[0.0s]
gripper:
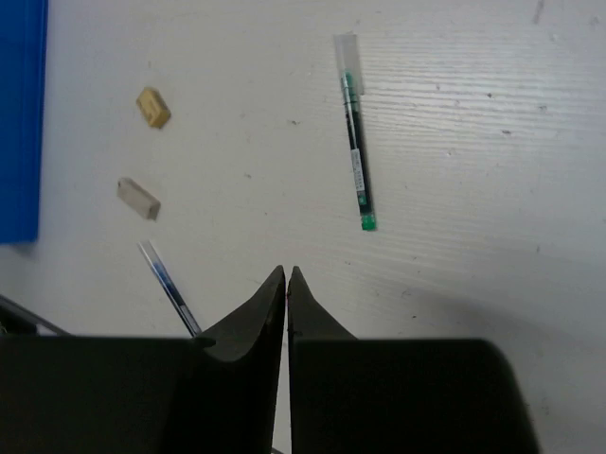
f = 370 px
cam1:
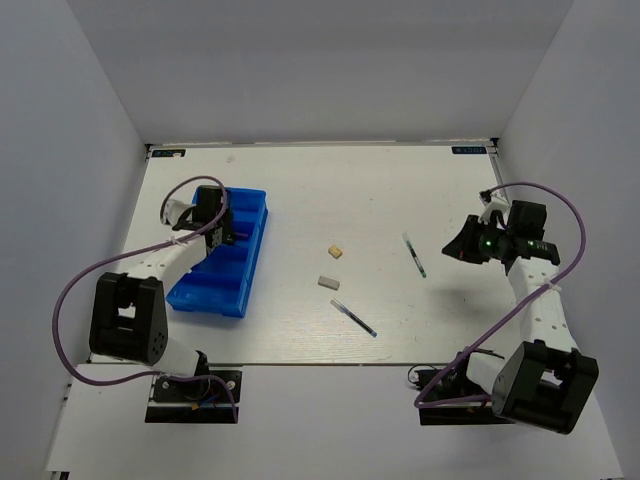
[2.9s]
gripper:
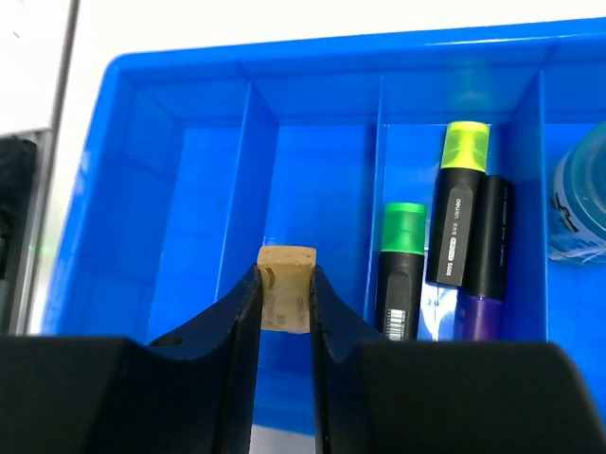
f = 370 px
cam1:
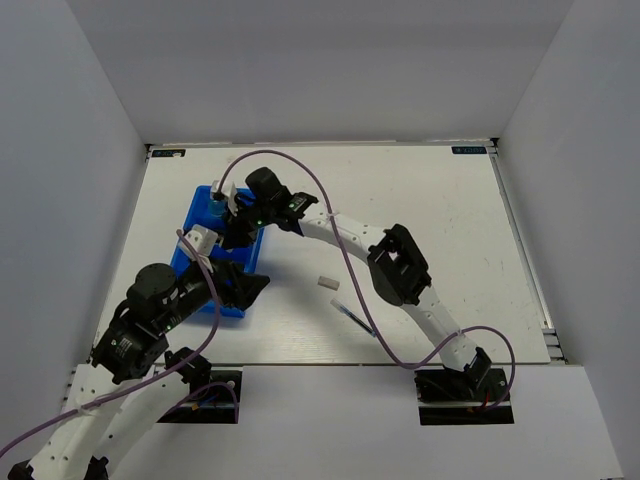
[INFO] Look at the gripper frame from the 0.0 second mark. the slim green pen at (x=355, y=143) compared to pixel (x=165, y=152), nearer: The slim green pen at (x=355, y=143)
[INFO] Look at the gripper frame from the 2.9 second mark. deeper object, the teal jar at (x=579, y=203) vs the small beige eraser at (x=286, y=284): The teal jar
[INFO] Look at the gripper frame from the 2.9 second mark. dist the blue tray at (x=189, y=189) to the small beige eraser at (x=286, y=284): 7.3 inches
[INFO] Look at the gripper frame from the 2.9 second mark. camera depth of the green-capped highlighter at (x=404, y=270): 8.7 inches
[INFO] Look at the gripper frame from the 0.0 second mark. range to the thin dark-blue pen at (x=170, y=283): 15.1 inches
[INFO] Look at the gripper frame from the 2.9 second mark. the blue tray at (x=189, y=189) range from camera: 11.4 inches
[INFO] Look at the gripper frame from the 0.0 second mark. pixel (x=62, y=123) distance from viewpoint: 17.6 inches
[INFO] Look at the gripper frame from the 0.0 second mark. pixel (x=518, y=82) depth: 8.7 inches
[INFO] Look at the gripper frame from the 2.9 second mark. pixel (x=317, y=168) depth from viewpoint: 10.5 inches
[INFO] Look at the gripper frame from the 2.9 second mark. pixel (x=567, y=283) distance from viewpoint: 8.4 inches
